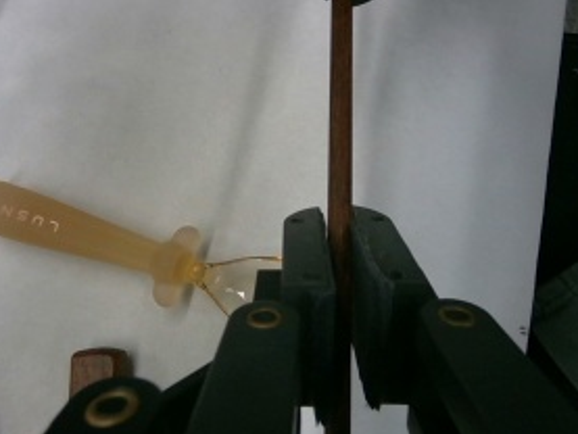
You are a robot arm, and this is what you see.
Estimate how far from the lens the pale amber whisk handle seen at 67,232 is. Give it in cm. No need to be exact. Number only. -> 15
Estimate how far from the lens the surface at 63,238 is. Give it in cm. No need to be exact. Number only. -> 15
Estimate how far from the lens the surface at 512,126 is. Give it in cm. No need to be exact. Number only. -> 17
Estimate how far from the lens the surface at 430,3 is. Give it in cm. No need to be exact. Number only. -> 18
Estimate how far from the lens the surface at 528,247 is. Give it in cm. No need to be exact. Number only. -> 16
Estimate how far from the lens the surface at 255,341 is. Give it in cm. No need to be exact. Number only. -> 7
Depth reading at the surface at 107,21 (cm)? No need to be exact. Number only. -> 18
